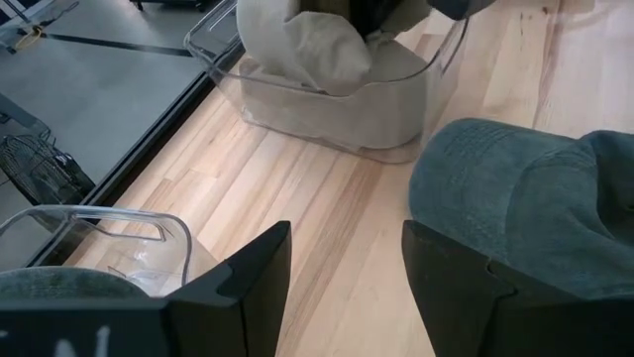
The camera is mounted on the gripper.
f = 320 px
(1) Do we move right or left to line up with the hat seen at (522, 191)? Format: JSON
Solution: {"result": "right"}
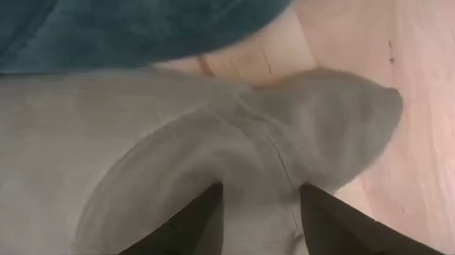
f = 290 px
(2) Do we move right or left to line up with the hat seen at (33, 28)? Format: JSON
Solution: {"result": "left"}
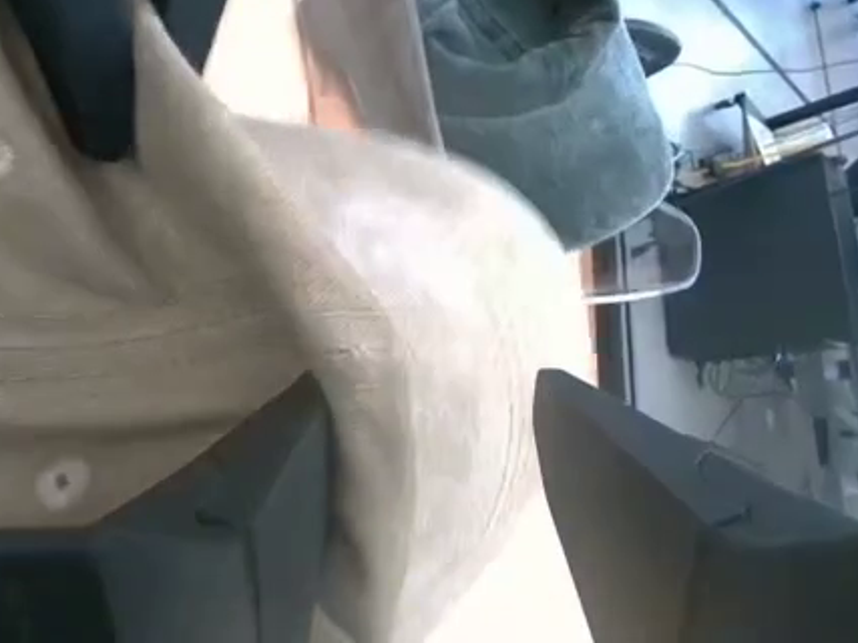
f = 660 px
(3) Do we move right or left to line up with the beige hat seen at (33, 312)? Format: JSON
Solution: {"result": "left"}
